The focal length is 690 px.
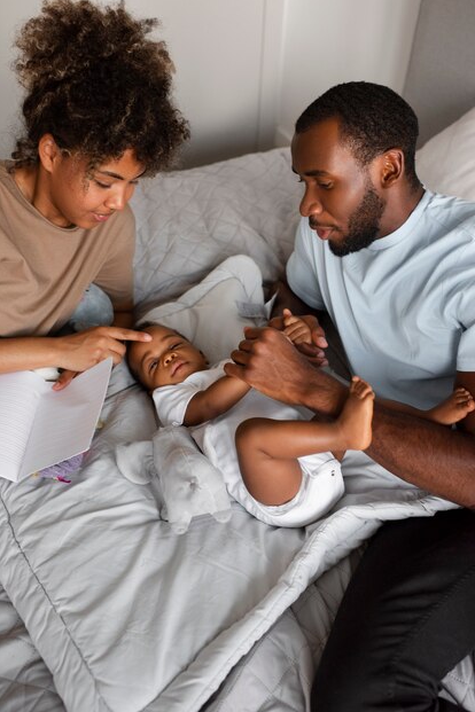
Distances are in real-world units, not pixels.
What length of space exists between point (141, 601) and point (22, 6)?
1.90 meters

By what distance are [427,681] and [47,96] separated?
1.17 meters

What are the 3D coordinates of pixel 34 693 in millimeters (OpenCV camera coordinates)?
(-333, 555, 1130)

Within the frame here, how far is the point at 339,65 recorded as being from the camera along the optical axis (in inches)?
96.2

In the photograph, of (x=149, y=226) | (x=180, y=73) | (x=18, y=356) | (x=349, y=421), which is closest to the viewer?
(x=349, y=421)

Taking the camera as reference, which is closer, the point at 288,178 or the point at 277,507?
the point at 277,507

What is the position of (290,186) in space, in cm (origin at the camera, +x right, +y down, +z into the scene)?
(16, -52, 212)

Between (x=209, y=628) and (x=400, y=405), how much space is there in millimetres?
552

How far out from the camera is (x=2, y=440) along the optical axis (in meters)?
1.33

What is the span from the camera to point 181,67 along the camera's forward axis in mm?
2560

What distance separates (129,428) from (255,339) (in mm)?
425

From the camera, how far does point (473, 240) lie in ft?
4.15

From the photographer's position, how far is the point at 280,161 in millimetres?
2212

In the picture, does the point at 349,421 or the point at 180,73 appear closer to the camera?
the point at 349,421

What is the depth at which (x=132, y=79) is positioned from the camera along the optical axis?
48.5 inches

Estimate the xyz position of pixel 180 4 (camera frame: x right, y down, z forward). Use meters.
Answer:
(-0.20, -1.24, 2.42)

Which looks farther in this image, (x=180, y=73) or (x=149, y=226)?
(x=180, y=73)

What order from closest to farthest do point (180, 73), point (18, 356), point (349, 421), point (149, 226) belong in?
point (349, 421), point (18, 356), point (149, 226), point (180, 73)

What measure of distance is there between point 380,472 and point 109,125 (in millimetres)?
841

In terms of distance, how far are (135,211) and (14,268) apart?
680 millimetres

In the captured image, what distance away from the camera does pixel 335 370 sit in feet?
5.50

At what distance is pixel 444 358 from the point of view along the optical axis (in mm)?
1352

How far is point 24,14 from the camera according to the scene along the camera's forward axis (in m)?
2.20
